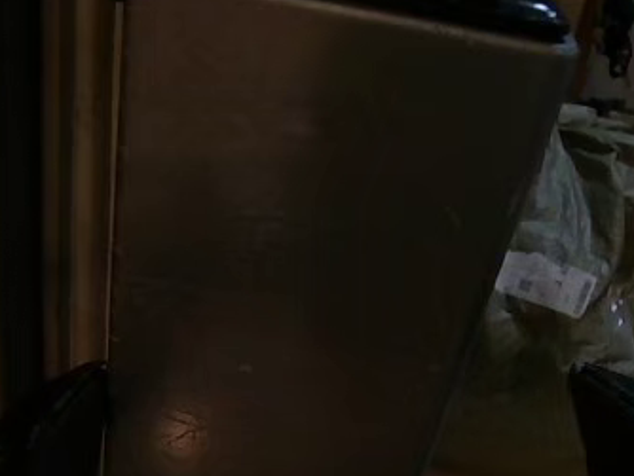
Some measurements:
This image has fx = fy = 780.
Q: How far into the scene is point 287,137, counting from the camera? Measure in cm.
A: 8.4
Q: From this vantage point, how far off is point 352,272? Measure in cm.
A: 9.3
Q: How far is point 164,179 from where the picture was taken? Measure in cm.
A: 8.7
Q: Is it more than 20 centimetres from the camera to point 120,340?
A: no
